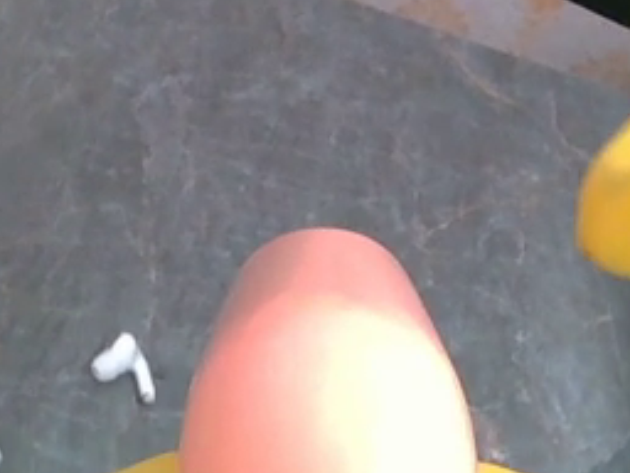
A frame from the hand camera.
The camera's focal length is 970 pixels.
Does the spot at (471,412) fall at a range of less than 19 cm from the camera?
nope
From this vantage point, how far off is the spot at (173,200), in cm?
roughly 50.8 cm
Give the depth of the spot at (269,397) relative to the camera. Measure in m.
roughly 0.064 m
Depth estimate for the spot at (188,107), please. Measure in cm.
roughly 56.3 cm
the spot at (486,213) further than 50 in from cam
nope
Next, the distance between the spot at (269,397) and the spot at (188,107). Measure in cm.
roughly 51.1 cm
